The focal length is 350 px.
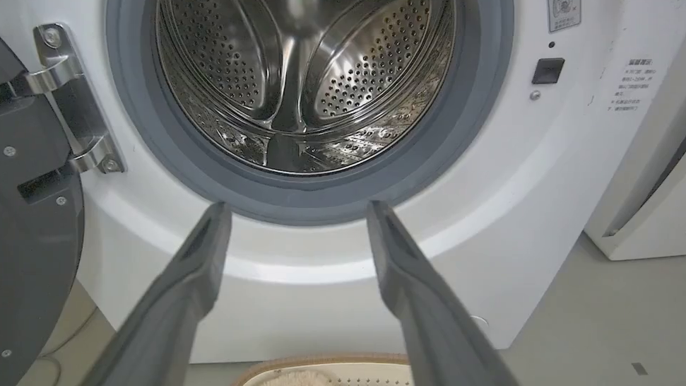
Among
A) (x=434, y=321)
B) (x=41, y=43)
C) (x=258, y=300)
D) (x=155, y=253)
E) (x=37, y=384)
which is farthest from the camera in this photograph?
(x=37, y=384)

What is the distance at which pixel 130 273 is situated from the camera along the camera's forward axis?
1.316 feet

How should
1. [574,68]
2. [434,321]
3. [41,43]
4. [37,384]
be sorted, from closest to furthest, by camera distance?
[434,321] < [41,43] < [574,68] < [37,384]

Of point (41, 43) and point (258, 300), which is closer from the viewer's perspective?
point (41, 43)

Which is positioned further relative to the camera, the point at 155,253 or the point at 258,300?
the point at 258,300

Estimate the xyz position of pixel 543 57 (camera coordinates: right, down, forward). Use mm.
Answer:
(171, -116, 310)

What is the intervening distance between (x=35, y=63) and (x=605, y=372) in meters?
0.87

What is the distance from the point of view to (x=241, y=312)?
1.530ft

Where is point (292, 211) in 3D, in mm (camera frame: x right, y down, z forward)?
(-58, 21, 392)

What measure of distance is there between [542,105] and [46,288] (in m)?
0.49

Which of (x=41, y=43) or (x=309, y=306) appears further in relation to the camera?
(x=309, y=306)

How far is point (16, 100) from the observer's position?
230 millimetres

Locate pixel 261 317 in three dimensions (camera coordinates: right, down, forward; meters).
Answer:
(-0.116, 0.174, 0.477)

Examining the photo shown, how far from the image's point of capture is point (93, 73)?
0.901 feet

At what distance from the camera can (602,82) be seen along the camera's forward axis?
0.31m

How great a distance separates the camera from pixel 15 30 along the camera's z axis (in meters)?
0.23

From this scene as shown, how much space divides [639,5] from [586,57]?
0.05 m

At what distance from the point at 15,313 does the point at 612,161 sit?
581mm

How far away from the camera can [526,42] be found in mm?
301

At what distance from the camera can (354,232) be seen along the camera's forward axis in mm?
420

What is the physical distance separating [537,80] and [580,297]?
1.891 feet

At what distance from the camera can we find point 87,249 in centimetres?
37.1

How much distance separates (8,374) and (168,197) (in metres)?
0.22
